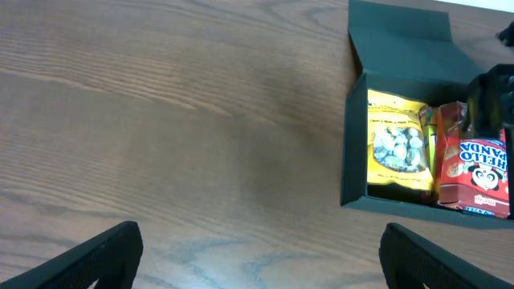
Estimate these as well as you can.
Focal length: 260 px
* **gripper advance to level with the box near (413,65):** 34.4 centimeters
* **side shift to align with the box near (413,65):** 23.8 centimeters to the right
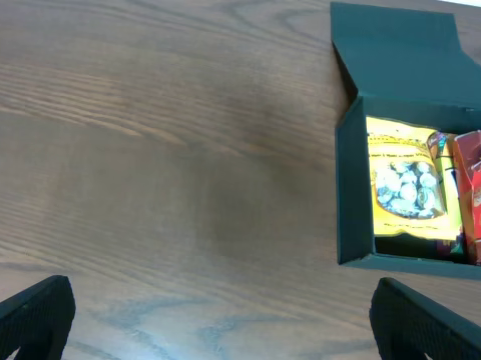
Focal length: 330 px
* **gripper advance to level with the box near (416,83):** 34.1 centimeters
* **side shift to align with the box near (416,83):** 24.2 centimeters to the right
